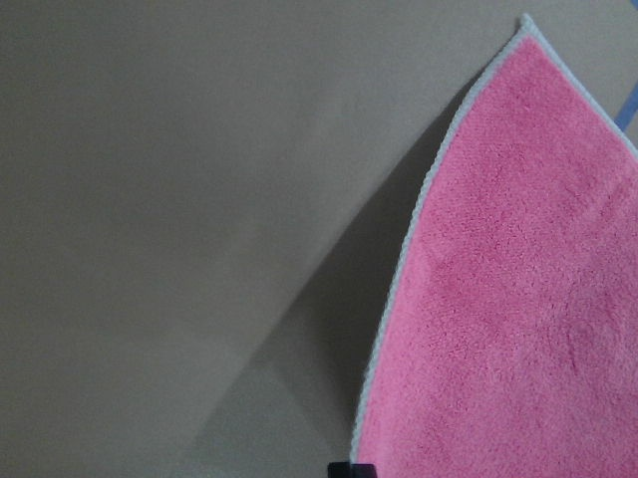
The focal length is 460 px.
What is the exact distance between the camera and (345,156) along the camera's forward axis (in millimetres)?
219

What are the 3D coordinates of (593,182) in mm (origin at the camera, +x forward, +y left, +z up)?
(255, -152, 32)

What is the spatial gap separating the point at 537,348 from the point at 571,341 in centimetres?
2.4

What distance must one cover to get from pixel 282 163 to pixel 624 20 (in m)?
0.219

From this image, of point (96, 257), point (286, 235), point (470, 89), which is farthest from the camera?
point (470, 89)

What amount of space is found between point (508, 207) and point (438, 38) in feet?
0.303

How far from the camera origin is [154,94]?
0.193 metres

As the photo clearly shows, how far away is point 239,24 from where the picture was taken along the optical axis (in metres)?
0.202

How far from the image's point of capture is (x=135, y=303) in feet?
0.643

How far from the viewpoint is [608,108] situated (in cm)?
26.3

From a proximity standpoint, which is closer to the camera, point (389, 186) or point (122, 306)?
point (122, 306)

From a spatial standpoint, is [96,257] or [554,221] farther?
[554,221]

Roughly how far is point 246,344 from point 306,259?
1.86 inches

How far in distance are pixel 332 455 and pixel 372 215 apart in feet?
0.390

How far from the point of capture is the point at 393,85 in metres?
0.224

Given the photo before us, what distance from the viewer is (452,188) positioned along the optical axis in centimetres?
23.4

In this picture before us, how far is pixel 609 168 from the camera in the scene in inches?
10.28

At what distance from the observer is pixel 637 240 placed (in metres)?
0.264

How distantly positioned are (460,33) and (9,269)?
231 mm

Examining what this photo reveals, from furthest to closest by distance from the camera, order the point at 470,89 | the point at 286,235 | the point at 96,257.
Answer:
1. the point at 470,89
2. the point at 286,235
3. the point at 96,257

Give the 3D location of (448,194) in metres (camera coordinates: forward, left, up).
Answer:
(0.233, -0.065, 0.023)

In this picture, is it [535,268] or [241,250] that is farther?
[535,268]

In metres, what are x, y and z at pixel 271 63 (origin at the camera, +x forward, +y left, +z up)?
(0.207, 0.021, 0.080)
